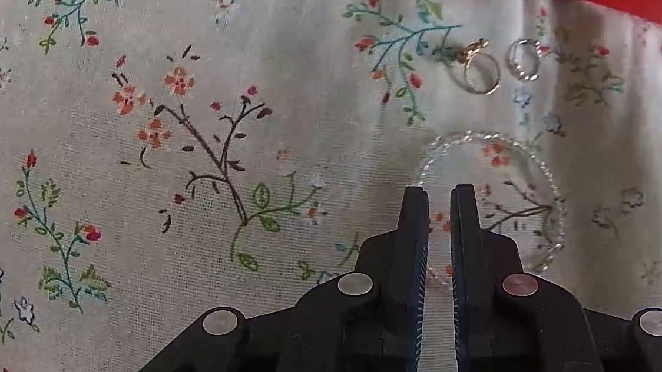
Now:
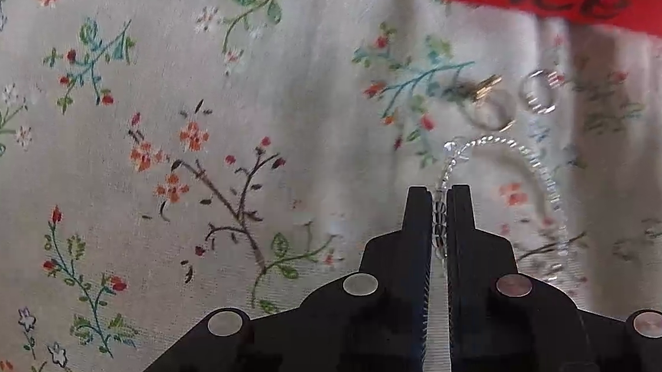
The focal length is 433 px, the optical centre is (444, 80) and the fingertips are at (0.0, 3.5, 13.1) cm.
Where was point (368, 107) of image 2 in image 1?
[358, 61]
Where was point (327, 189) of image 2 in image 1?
[312, 140]
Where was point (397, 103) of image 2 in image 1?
[386, 59]
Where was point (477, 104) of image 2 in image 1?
[464, 66]
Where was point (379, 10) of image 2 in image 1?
out of view
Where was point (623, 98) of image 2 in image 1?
[605, 71]
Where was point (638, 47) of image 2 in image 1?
[620, 25]
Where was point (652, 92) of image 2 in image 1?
[633, 68]
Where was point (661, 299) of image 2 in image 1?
[638, 268]
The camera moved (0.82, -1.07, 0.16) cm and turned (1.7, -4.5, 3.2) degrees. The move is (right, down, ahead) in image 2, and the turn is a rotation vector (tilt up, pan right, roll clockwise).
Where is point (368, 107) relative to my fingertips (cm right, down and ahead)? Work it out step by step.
Same point in image 1: (358, 61)
Lens distortion: small
Corrected for the turn = (358, 61) rotated by (-1.7, 4.5, -3.2) degrees = (392, 78)
Shift in y = 78 − 107 = -29 px
Pixels from centre = 78 − 80 = -2 px
Depth = (focal length × move down − pixels from centre × move ahead) / shift = (433 × (-1.07) − (-2) × 0.16) / (-29) = (-463.31 − (-0.32)) / (-29) = -462.99 / (-29) = 16.0 cm
Right of the camera = (x − centre x) × depth / focal length = (368 − 444) × 16.0 / 433 = -2.8 cm
Down from the camera = (y − centre y) × depth / focal length = (107 − 80) × 16.0 / 433 = 1.0 cm
Offset = (right, down, depth) − fingertips = (-2.8, 1.0, 16.0) − (0.0, 3.5, 13.1) = (-2.8, -2.5, 2.9) cm
Is that point where the fingertips would close? no
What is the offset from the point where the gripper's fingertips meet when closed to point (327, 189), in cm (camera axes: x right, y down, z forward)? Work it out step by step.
Same point in image 1: (312, 140)
Lens distortion: too large to triangulate
Estimated depth ≈ 14.1 cm
Right of the camera ≈ -4.0 cm
Down from the camera ≈ 3.7 cm
Offset = (right, down, depth) − fingertips = (-4.0, 3.7, 14.1) − (0.0, 3.5, 13.1) = (-4.0, 0.2, 1.0) cm
Is that point where the fingertips would close? maybe
